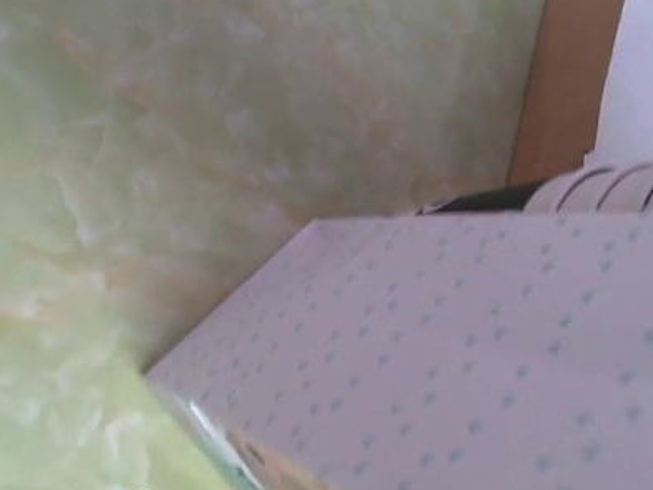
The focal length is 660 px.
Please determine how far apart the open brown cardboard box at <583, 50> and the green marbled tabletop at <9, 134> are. 29.7 centimeters
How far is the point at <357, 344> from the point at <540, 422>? 7.4 centimeters
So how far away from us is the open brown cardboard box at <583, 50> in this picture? 37.1 centimeters
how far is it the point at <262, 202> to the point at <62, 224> 9.1 centimeters
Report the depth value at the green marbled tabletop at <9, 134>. 24.7 centimeters
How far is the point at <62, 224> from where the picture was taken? 25.8 centimeters
